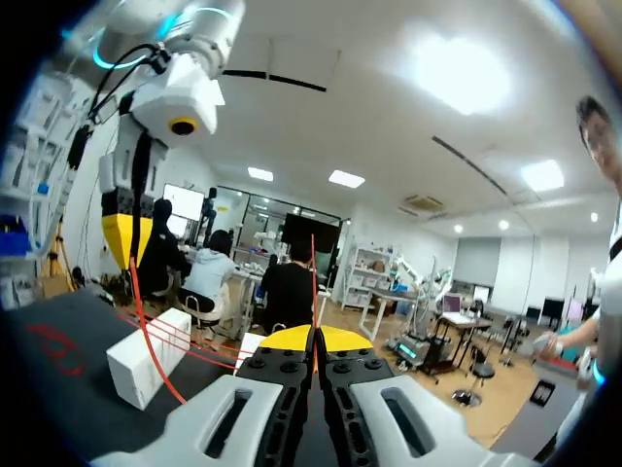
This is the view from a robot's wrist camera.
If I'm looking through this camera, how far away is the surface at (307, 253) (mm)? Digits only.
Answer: 1641
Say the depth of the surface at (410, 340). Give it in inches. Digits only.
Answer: 85.8
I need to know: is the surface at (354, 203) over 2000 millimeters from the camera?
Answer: Yes.
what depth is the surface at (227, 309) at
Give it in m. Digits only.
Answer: 1.747
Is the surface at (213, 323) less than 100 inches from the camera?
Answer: Yes.
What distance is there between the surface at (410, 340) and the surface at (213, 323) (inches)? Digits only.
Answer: 88.8
